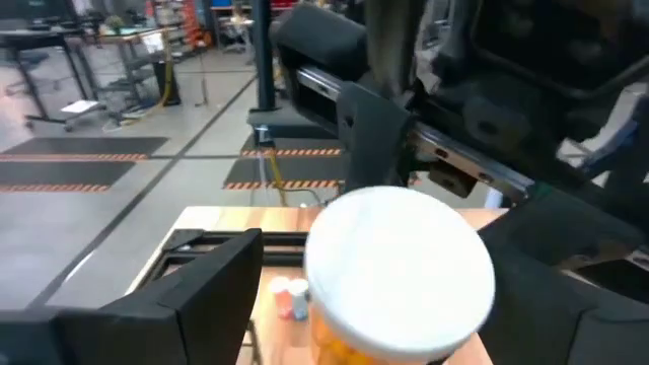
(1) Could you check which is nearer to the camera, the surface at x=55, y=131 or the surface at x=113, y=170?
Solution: The surface at x=113, y=170.
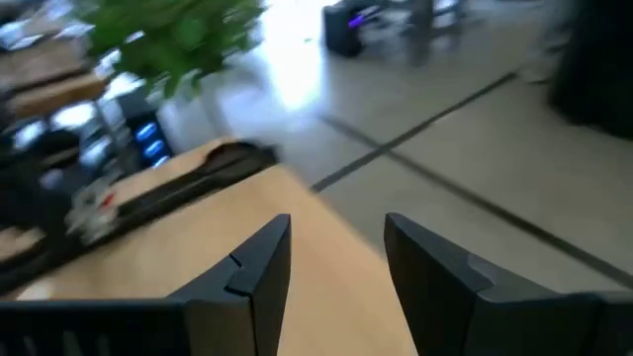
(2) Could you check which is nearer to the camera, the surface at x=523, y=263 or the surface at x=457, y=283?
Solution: The surface at x=457, y=283.
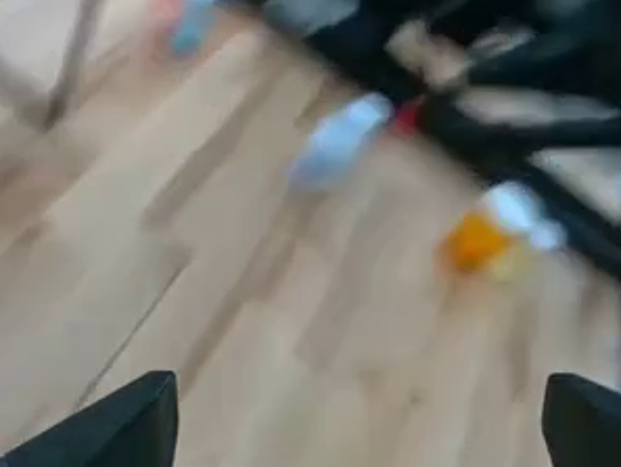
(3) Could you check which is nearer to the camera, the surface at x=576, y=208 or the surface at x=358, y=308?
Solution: The surface at x=358, y=308.
